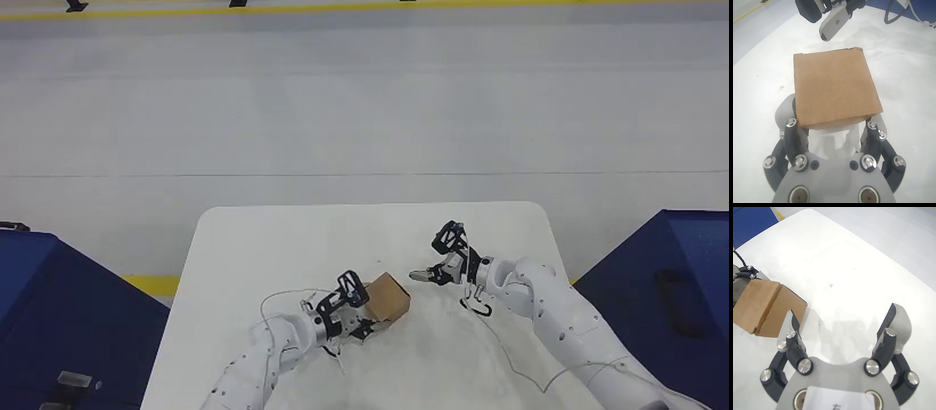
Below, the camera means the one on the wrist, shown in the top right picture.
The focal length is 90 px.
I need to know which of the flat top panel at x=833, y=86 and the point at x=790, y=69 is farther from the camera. the point at x=790, y=69
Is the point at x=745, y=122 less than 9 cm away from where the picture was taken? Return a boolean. false
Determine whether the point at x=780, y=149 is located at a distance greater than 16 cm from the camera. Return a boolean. false
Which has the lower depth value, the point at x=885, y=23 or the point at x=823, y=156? the point at x=823, y=156
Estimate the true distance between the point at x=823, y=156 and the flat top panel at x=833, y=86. 12.7 cm
